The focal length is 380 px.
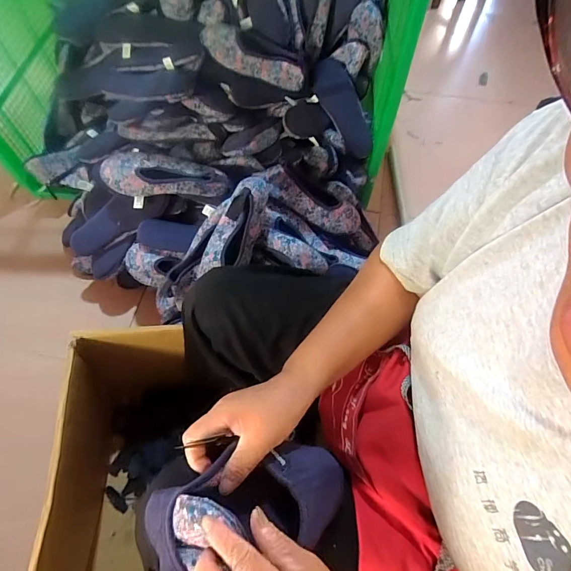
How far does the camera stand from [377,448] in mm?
395

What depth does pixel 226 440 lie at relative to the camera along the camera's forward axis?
1.171 feet

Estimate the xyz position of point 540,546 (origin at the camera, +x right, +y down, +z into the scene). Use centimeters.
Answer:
(16.2, 16.6, 23.9)

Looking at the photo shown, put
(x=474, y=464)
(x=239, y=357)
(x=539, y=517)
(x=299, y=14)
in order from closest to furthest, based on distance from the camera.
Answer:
(x=539, y=517) → (x=474, y=464) → (x=239, y=357) → (x=299, y=14)

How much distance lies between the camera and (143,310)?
1001 millimetres

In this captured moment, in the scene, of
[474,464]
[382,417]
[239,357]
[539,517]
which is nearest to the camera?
[539,517]

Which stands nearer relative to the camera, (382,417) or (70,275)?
(382,417)

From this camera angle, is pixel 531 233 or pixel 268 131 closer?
pixel 531 233

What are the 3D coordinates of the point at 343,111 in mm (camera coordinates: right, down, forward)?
(152, -459, 992)

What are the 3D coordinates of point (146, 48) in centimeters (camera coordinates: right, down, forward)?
(-35.8, -61.1, 97.0)

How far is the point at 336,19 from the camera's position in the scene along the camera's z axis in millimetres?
907

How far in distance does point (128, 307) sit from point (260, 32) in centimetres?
78.3

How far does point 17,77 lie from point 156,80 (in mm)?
555

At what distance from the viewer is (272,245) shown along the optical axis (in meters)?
0.821

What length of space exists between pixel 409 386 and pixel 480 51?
231.1 centimetres

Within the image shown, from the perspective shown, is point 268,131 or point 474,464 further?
point 268,131

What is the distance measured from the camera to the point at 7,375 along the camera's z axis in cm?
93.3

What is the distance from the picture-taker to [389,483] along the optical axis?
38.6cm

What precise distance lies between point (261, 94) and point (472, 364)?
0.892 m

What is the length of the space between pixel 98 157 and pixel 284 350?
766mm

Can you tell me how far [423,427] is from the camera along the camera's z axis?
0.360 meters

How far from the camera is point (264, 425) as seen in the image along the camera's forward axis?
0.346 metres

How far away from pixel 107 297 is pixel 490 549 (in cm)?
96.4
